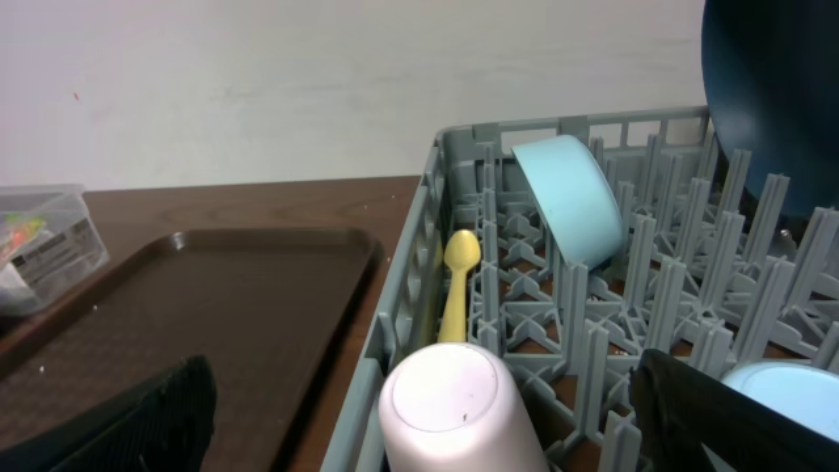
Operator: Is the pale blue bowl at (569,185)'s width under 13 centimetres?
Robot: yes
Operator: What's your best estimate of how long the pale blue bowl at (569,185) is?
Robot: ~9.9 centimetres
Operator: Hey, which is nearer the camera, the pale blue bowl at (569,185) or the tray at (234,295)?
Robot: the pale blue bowl
